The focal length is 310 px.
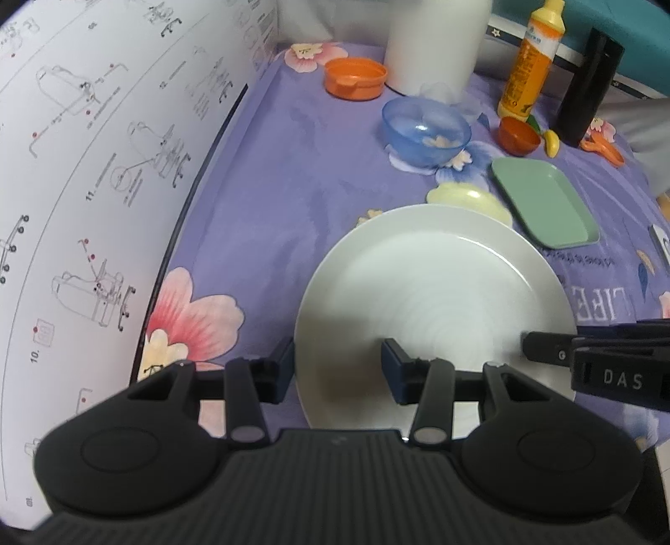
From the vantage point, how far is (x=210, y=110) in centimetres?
31.3

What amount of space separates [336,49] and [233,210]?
1.322 feet

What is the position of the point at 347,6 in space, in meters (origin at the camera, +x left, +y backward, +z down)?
(-0.018, -0.416, -0.476)

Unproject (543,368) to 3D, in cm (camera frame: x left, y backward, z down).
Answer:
(-13.3, -16.1, 6.4)

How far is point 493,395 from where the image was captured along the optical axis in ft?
0.24

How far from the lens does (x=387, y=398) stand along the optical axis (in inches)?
6.06

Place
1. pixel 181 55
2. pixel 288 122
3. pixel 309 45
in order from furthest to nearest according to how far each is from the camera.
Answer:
pixel 309 45 > pixel 288 122 > pixel 181 55

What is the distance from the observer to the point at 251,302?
23.8 cm

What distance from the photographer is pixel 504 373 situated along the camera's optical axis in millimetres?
86

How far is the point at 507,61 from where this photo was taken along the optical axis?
41.8cm

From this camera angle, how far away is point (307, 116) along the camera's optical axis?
0.36 meters

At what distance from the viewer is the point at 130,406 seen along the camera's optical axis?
0.06 meters

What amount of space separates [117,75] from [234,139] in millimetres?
166

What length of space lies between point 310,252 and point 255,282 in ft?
0.17

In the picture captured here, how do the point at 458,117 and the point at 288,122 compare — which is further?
the point at 288,122

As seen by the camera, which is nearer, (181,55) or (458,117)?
(181,55)

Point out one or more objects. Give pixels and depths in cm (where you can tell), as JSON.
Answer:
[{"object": "orange bowl", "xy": [355, 78]}, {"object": "orange bottle", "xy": [530, 71], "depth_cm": 32.4}, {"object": "white jug", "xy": [436, 46], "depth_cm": 33.5}, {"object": "black flask", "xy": [586, 88]}, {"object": "large printed instruction sheet", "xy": [92, 168], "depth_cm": 18.8}, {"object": "white plate", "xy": [436, 302], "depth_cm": 18.0}]

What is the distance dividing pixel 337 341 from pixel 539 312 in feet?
0.45
